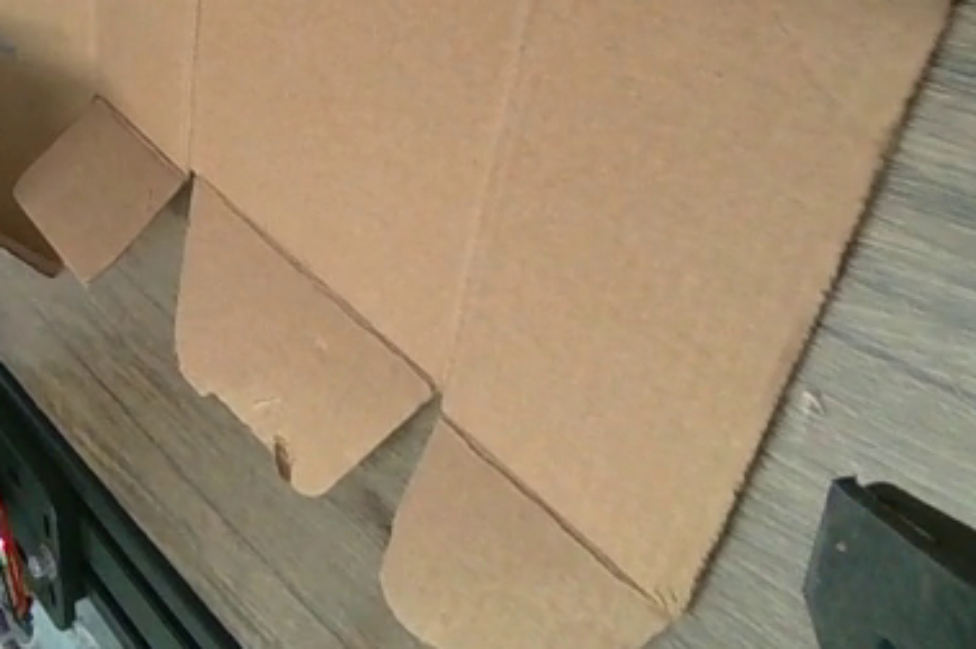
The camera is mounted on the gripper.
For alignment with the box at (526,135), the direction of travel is right.
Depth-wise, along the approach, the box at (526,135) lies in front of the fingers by 9 centimetres.
